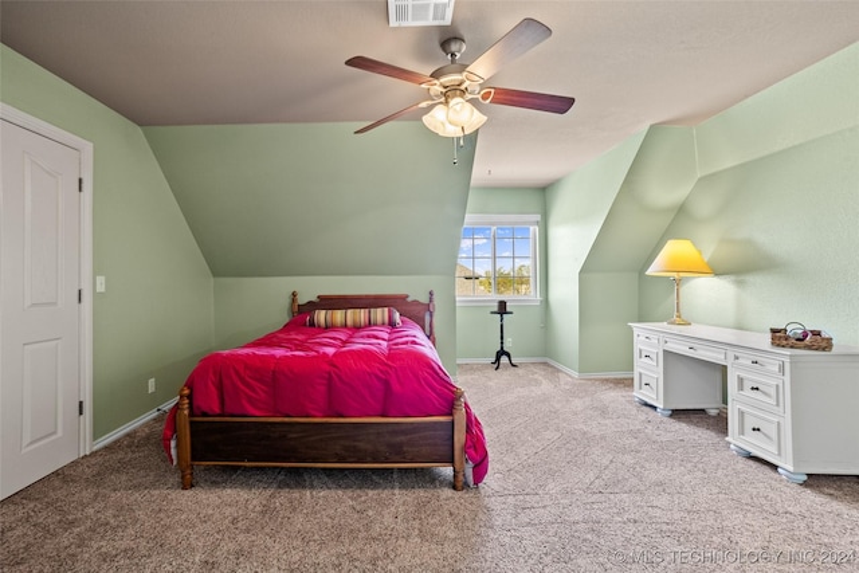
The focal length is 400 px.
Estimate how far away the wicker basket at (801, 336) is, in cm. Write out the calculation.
Edge pixels: (769, 332), (833, 339)
Real size ≈ 36.7 cm
Size in pixels = √((833 − 769)² + (339 − 332)²) = 64 px
Depth = focal length × real size / size in pixels = 400 × 36.7 / 64 = 229.4 cm
